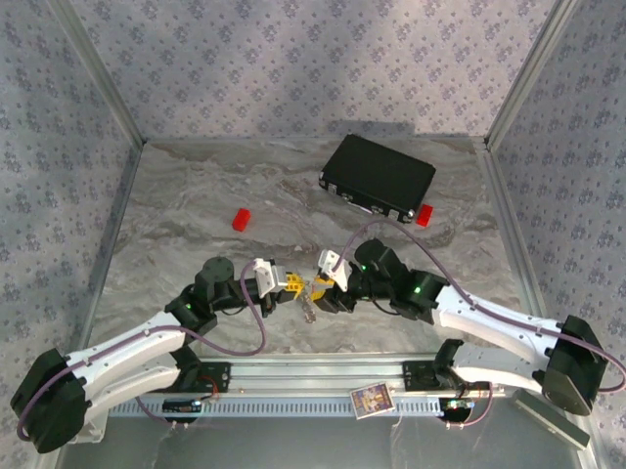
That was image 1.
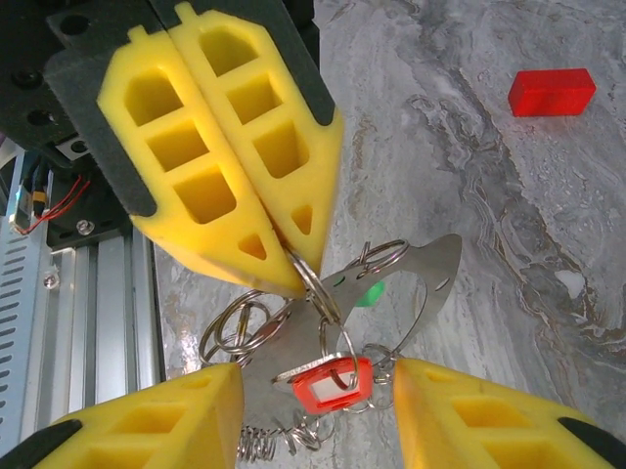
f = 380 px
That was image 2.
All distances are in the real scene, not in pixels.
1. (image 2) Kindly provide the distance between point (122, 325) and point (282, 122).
26.0 cm
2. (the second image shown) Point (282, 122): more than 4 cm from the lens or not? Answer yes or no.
yes
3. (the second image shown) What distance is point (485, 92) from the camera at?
38.0 cm
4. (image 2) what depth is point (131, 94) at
7.9 cm
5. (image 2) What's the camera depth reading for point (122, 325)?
28.4 cm
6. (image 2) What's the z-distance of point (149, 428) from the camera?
7.3 cm
